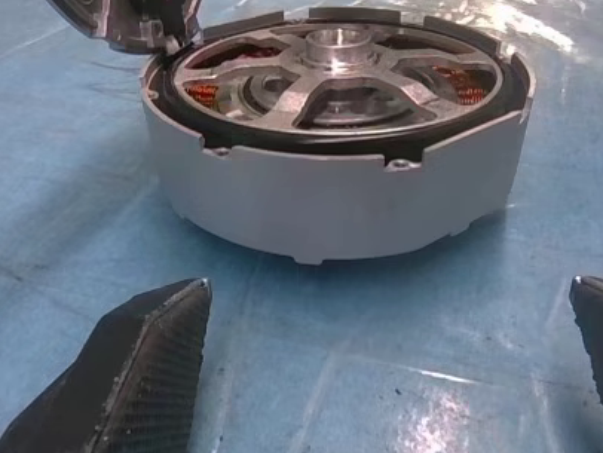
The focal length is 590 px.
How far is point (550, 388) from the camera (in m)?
0.110
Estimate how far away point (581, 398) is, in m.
0.108
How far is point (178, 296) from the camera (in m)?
0.092
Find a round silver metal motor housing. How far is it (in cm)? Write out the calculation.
Position in the image: (418, 121)
Edge pixels: (155, 154), (527, 113)
Size in the image = sqrt((527 - 155)^2 + (154 - 113)^2) = 374 px
True size: about 8.0 cm
Depth = focal length * true size / size in the image = 590 * 8.0 / 374 = 12.6 cm
